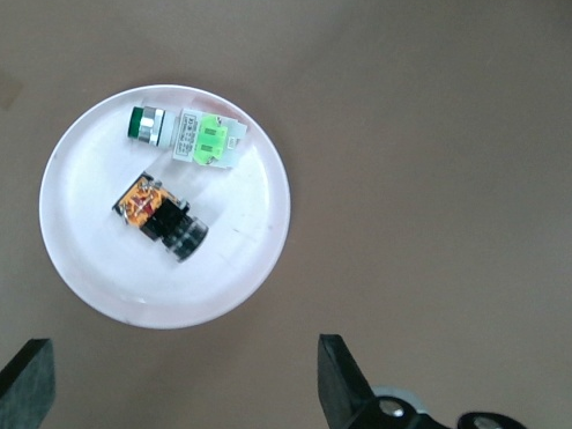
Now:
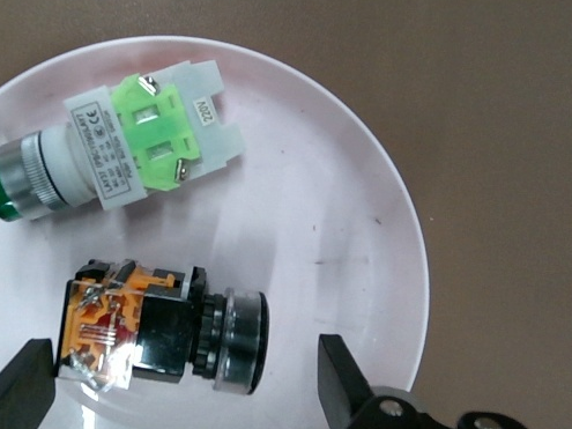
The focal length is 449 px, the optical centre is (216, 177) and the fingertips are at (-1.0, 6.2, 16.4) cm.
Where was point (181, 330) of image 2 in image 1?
[169, 221]
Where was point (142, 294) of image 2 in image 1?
[164, 197]
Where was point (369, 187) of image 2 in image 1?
[275, 212]
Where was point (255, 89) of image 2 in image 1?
[255, 145]
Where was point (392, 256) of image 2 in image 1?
[266, 245]
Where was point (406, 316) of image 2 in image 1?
[257, 272]
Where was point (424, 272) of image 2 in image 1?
[275, 257]
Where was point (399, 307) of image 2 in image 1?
[257, 267]
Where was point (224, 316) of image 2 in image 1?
[188, 226]
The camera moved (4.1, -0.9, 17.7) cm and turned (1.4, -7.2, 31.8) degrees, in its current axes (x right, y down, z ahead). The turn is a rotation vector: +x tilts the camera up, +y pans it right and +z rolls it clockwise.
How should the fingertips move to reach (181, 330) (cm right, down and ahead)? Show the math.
In image 1: (169, 221)
Lens distortion: small
Corrected for the turn = (169, 221) rotated by (-1.4, 7.2, -31.8) degrees = (256, 234)
Parallax in y = 234 − 330 = -96 px
Pixels from centre = 234 − 177 = 57 px
Depth = (focal length × move down − pixels from centre × move ahead) / parallax = (449 × (-0.9) − 57 × 17.7) / (-96) = (-404.1 − 1008.9) / (-96) = -1413 / (-96) = 14.7 cm
Right of the camera = (x − centre x) × depth / focal length = (181 − 216) × 14.7 / 449 = -1.1 cm
Down from the camera = (y − centre y) × depth / focal length = (330 − 177) × 14.7 / 449 = 5.0 cm
Offset = (right, down, depth) − fingertips = (-1.1, 5.0, 14.7) − (-1.0, 6.2, 16.4) = (-0.1, -1.2, -1.7) cm
Would the fingertips close on that exact spot? maybe
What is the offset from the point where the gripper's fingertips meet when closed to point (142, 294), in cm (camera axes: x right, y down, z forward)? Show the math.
In image 1: (164, 197)
Lens distortion: small
Corrected for the turn = (164, 197) rotated by (-1.4, 7.2, -31.8) degrees = (239, 216)
Parallax in x = 239 − 142 = 97 px
Pixels from centre = 239 − 216 = 23 px
Depth = (focal length × move right − pixels from centre × move ahead) / parallax = (449 × 4.1 − 23 × 17.7) / 97 = (1840.9 − 407.1) / 97 = 1433.8 / 97 = 14.8 cm
Right of the camera = (x − centre x) × depth / focal length = (142 − 216) × 14.8 / 449 = -2.4 cm
Down from the camera = (y − centre y) × depth / focal length = (294 − 177) × 14.8 / 449 = 3.9 cm
Offset = (right, down, depth) − fingertips = (-2.4, 3.9, 14.8) − (-1.0, 6.2, 16.4) = (-1.4, -2.3, -1.6) cm
Would the fingertips close on that exact spot? no
